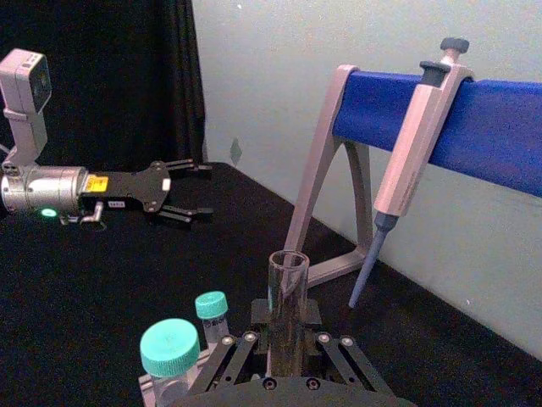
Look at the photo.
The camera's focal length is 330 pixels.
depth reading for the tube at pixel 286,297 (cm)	13.9
